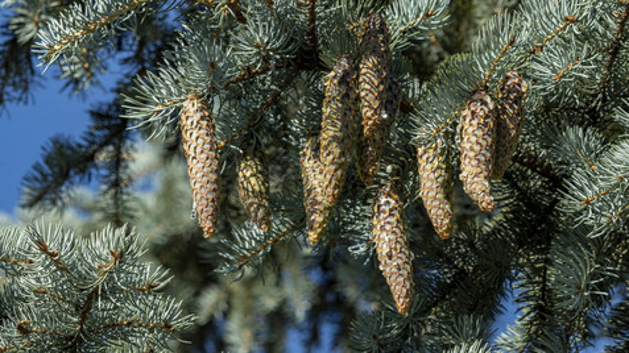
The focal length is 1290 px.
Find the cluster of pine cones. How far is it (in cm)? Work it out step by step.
Position in the image: (371, 137)
Opposite edges: (189, 171), (516, 142)
Size in pixels = sqrt((516 - 189)^2 + (171 - 142)^2) = 328 px
Real size ≈ 19.5 cm
Depth = focal length * real size / size in pixels = 1290 * 19.5 / 328 = 76.7 cm
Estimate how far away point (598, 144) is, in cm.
83.3
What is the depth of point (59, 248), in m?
0.780
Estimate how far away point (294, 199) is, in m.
0.876
